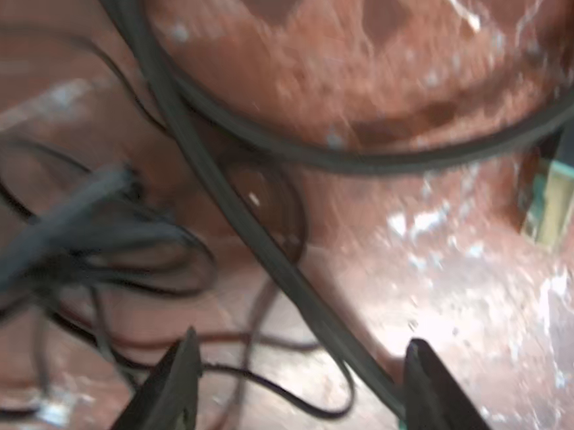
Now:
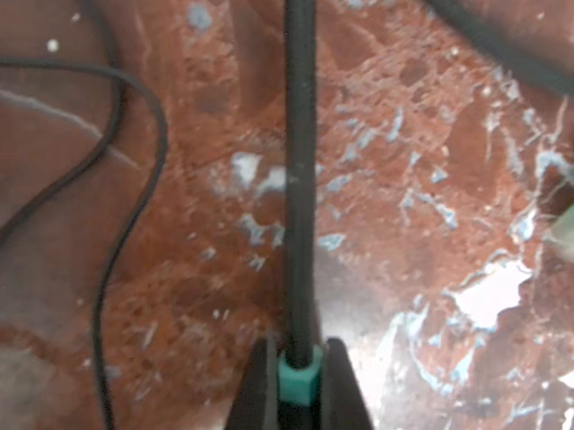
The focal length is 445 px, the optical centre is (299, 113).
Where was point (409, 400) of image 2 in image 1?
out of view
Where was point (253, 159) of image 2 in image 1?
[400, 216]
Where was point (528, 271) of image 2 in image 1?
out of view
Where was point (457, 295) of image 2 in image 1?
out of view
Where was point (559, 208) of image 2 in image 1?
out of view
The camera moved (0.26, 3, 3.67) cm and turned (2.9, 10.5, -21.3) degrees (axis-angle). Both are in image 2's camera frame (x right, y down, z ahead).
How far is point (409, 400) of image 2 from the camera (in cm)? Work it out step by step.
Match in image 1: out of view, so can't triangulate
Estimated depth: about 10.9 cm
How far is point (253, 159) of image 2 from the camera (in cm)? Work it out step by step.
Match in image 1: (400, 216)
Lens distortion: small, but non-square pixels can throw off triangulation
Estimated depth: about 9.4 cm
